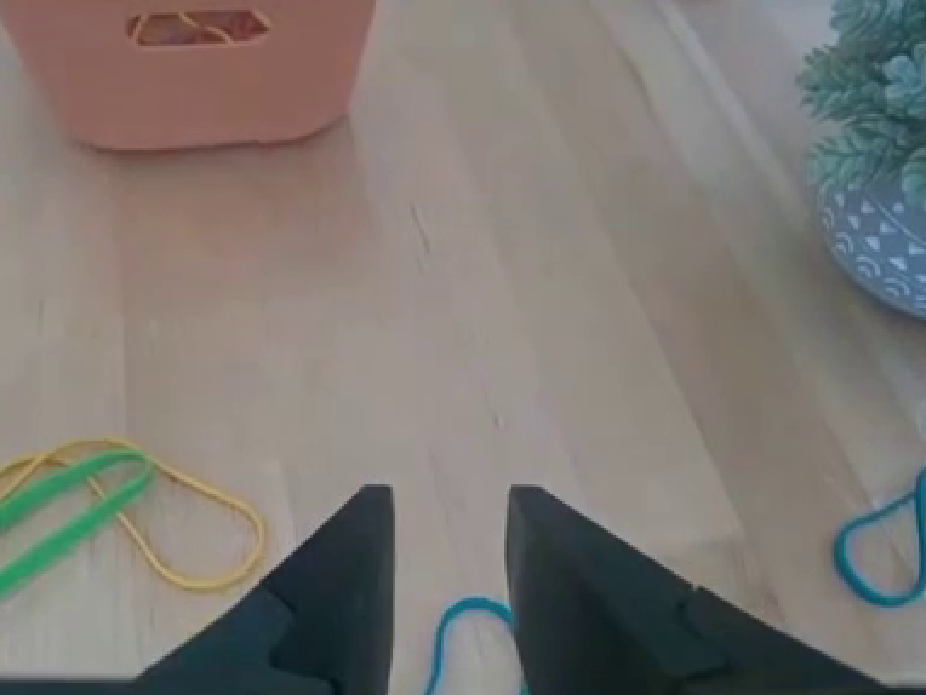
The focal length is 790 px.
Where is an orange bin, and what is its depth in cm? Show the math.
Pixel: (255, 88)
Edges: (23, 60), (359, 60)
Span in pixels = 359 - 23 = 336 px
Actual span: about 11.8 cm
Distance = focal length * actual span / span in pixels = 790 * 11.8 / 336 = 27.7 cm
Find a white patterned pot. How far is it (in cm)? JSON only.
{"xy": [922, 260], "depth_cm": 26.9}
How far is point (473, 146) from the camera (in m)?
0.34
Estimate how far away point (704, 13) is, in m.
0.41
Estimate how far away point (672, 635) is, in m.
0.07
